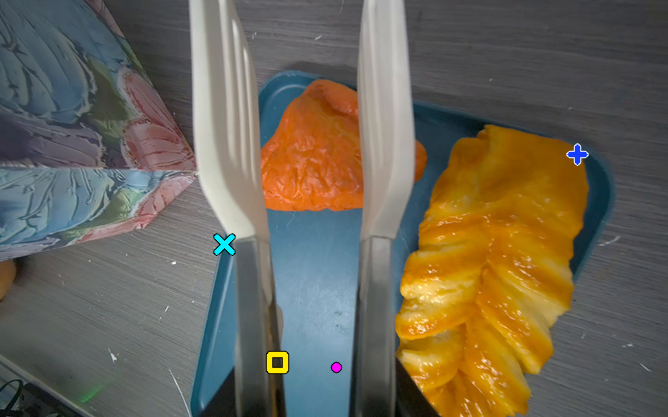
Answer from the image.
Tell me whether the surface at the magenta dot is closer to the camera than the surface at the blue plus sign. no
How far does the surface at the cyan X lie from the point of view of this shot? 23.4 cm
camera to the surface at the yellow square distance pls 6.5 cm
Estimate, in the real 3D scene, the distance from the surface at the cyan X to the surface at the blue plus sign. 26.9 cm
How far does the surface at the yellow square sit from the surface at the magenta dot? 18.8 cm
